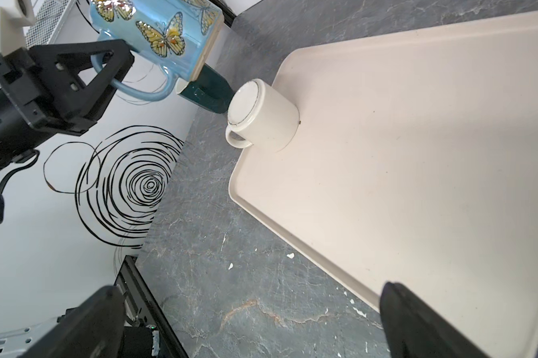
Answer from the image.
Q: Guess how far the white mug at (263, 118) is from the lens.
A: 0.373 meters
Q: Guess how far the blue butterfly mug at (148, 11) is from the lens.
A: 0.264 meters
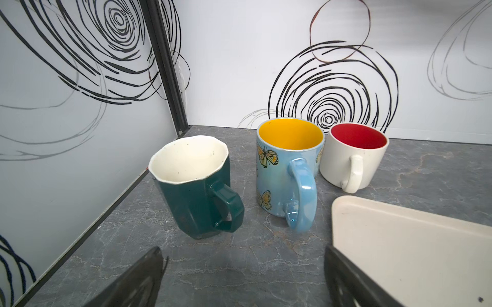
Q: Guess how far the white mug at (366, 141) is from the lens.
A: 0.298 meters
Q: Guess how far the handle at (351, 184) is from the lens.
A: 0.249 meters
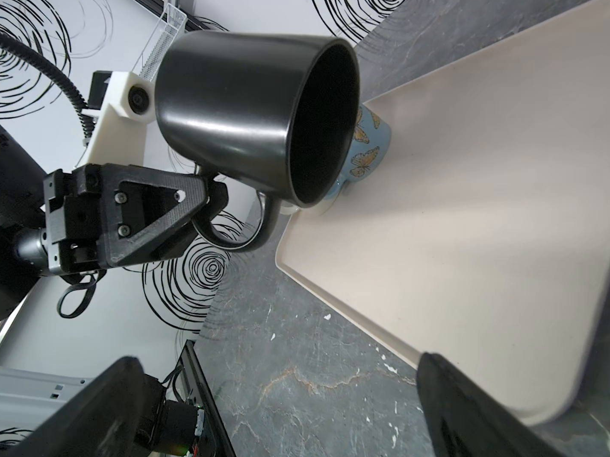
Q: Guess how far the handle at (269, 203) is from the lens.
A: 0.165 meters
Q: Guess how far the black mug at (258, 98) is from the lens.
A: 0.136 meters
